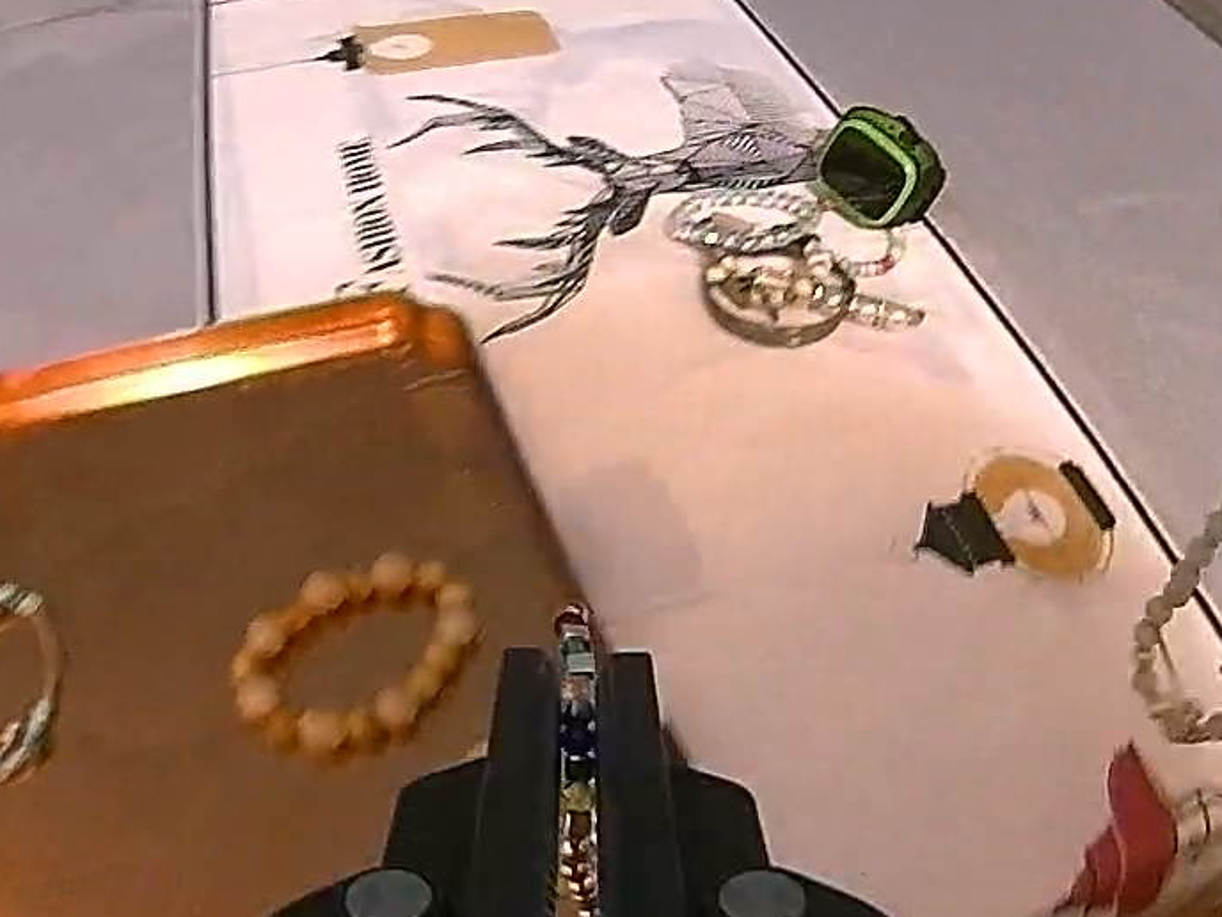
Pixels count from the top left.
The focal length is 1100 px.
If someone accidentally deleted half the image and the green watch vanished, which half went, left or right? right
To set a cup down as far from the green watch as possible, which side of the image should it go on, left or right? left
